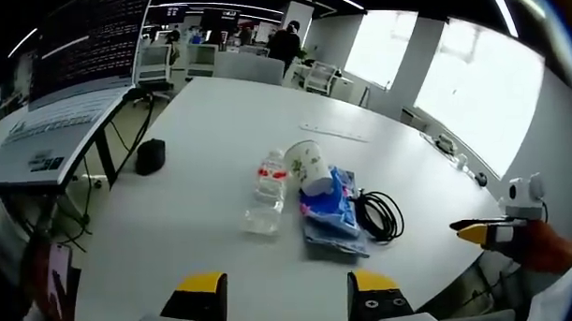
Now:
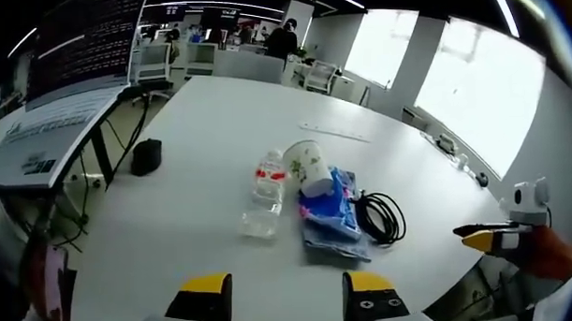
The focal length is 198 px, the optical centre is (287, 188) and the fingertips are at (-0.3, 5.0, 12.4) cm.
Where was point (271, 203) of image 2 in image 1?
[274, 200]
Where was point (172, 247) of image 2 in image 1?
[176, 245]
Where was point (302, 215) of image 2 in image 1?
[303, 213]
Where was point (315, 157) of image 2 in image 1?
[316, 157]
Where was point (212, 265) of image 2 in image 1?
[214, 262]
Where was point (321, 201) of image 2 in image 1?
[321, 200]
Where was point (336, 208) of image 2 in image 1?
[335, 205]
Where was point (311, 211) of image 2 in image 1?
[311, 208]
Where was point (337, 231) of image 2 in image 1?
[337, 228]
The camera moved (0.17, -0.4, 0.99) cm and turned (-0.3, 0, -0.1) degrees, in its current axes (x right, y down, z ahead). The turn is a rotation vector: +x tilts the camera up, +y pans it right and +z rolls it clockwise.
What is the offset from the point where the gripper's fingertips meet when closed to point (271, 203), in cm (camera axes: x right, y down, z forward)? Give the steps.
In image 1: (274, 200)
Lens distortion: small
With the camera's turn undone = (274, 200) rotated by (0.3, 0, 0.1) degrees = (274, 199)
Parallax in y = 199 − 203 = -4 px, too small to triangulate
Depth by eye ≈ 30.2 cm
Right of the camera = (x − centre x) × depth ÷ focal length = (271 − 287) × 30.2 ÷ 198 = -2.4 cm
Down from the camera = (y − centre y) × depth ÷ focal length = (203 − 188) × 30.2 ÷ 198 = 2.3 cm
From the fingertips = (right, down, depth) − fingertips = (-2.4, 2.3, 30.2) − (-0.3, 5.0, 12.4) = (-2.1, -2.7, 17.8) cm
Would closing now pinch that exact spot? no
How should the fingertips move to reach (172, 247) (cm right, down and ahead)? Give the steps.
In image 1: (176, 245)
Lens distortion: too large to triangulate
Depth by eye ≈ 21.5 cm
Right of the camera ≈ -14.8 cm
Down from the camera ≈ 7.6 cm
From the fingertips = (right, down, depth) − fingertips = (-14.8, 7.6, 21.5) − (-0.3, 5.0, 12.4) = (-14.5, 2.6, 9.1) cm
Would closing now pinch that exact spot? no
